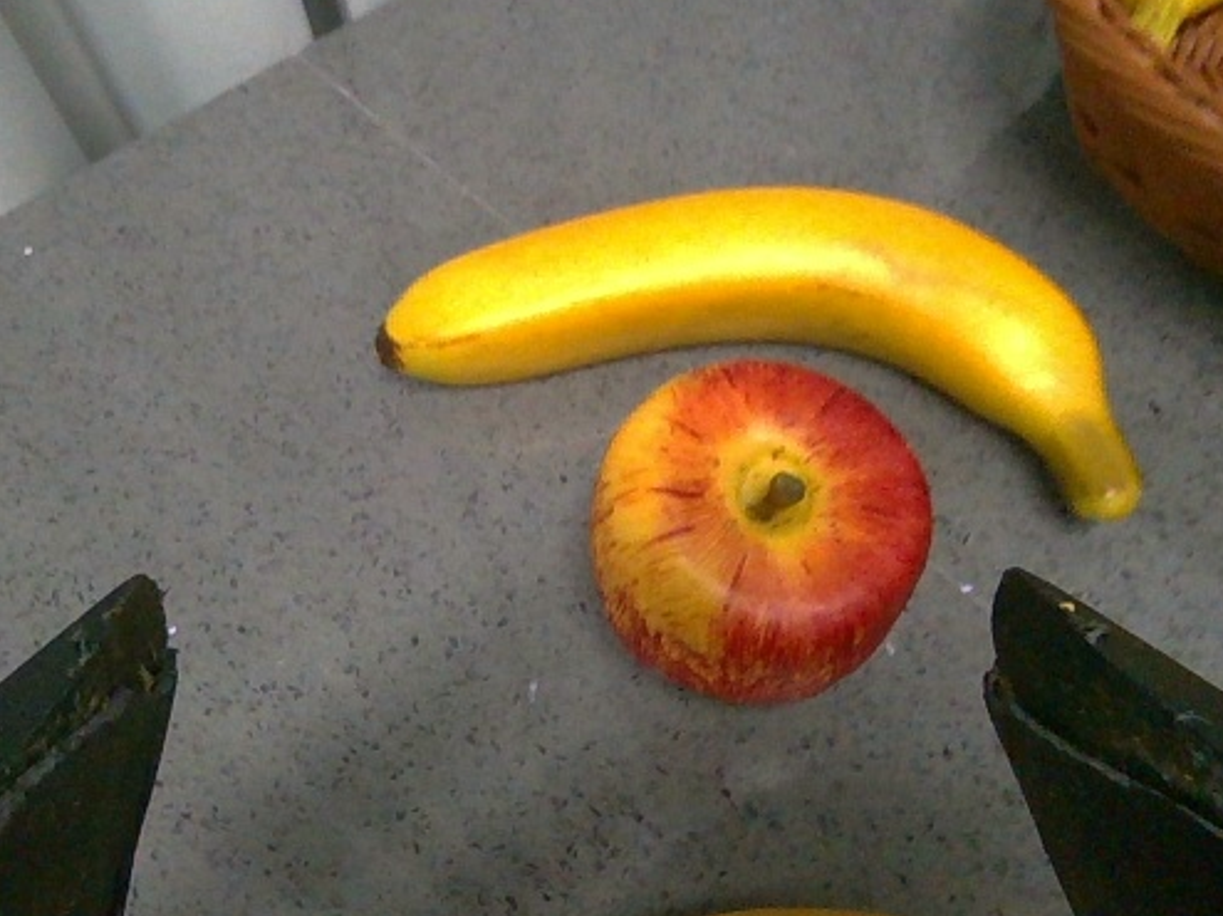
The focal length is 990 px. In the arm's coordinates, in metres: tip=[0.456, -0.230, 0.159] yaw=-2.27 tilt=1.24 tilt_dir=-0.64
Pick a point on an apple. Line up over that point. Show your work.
Apple: at (758, 506)
Where the gripper would land: (615, 895)
Offset right in the picture ≈ 0.035 m
Offset up in the picture ≈ 0.057 m
Picture right, in the arm's axes = (cos(yaw), sin(yaw)) = (cos(-2.27), sin(-2.27)) = (-0.644, -0.765)
Picture up, in the arm's axes = (-sin(yaw), cos(yaw)) = (0.765, -0.644)
Move = offset right · picture right + offset up · picture up = 0.035 · (-0.644, -0.765) + 0.057 · (0.765, -0.644) = (0.021, -0.063) m
Goal = tip + move = (0.456, -0.230) + (0.021, -0.063) = (0.477, -0.293) m
Distance to move = √(0.021² + (-0.063)²) = 0.066 m
Already lined up (within 0.02 m)? 0.066 ≥ 0.02, so no
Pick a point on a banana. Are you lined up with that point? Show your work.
Banana: at (885, 278)
Where the gripper would land: (615, 895)
Offset right in the picture ≈ 0.083 m
Offset up in the picture ≈ 0.133 m
Picture right, in the arm's axes = (cos(yaw), sin(yaw)) = (cos(-2.27), sin(-2.27)) = (-0.644, -0.765)
Picture up, in the arm's axes = (-sin(yaw), cos(yaw)) = (0.765, -0.644)
Move = offset right · picture right + offset up · picture up = 0.083 · (-0.644, -0.765) + 0.133 · (0.765, -0.644) = (0.048, -0.149) m
Goal = tip + move = (0.456, -0.230) + (0.048, -0.149) = (0.504, -0.379) m
Distance to move = √(0.048² + (-0.149)²) = 0.157 m
Lined up (within 0.02 m)? 0.157 ≥ 0.02, so no
